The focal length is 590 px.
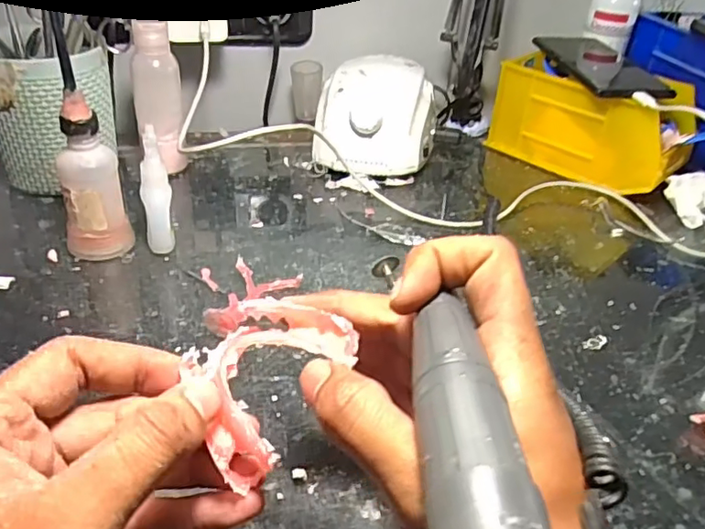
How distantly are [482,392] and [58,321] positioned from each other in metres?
0.284

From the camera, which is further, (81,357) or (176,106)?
(176,106)

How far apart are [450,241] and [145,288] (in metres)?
0.246

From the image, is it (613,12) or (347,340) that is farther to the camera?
(613,12)

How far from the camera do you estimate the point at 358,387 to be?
0.183 metres

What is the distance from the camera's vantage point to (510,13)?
63.5 centimetres

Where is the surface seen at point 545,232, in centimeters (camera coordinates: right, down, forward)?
(15.7, -2.6, 48.4)

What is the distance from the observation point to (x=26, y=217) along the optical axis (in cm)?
44.1

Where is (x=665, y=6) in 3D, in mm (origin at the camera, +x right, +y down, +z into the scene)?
(348, -287, 661)

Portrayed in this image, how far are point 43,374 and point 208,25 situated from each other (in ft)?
1.271

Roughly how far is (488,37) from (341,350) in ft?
1.457

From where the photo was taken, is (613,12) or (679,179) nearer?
(679,179)

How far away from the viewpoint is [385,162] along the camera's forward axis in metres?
0.515

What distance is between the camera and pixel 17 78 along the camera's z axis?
0.403 m

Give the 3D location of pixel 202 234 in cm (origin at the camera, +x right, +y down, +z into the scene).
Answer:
(-11.2, -2.2, 44.3)

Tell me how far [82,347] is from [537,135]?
0.482 metres

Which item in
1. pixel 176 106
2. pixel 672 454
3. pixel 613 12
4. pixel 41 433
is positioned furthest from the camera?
pixel 613 12

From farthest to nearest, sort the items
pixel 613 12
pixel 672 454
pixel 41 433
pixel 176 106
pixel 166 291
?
pixel 613 12
pixel 176 106
pixel 166 291
pixel 672 454
pixel 41 433

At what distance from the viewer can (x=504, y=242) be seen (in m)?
0.203

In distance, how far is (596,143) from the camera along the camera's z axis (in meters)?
0.535

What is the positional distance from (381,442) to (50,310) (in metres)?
0.268

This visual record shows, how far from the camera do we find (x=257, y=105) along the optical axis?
0.606m

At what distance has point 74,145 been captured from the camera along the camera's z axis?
1.211 ft
